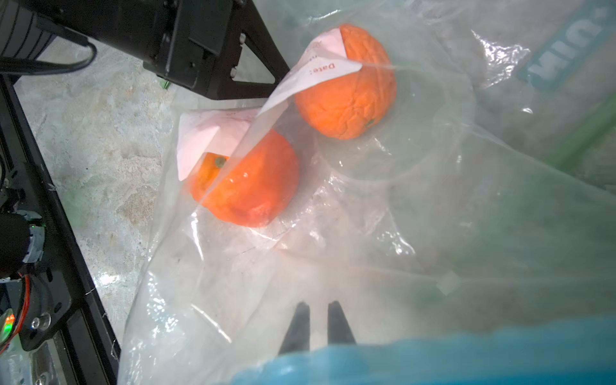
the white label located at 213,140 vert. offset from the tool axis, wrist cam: 5.4 cm up
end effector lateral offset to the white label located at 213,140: 6.4 cm to the left
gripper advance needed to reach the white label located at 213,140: 7.0 cm
